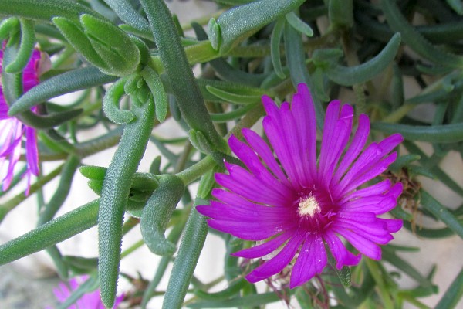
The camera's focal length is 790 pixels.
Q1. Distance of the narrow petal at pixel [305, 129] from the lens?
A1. 169 millimeters.

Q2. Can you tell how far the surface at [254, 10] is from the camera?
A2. 178 millimeters.

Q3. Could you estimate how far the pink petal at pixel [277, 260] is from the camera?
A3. 163 millimeters.

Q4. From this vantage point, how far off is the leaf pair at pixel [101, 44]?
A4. 164 millimeters.

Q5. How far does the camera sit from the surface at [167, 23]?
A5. 172 millimeters.

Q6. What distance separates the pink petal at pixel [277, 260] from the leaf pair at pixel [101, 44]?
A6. 58 millimeters.

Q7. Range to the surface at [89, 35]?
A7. 163 millimeters.

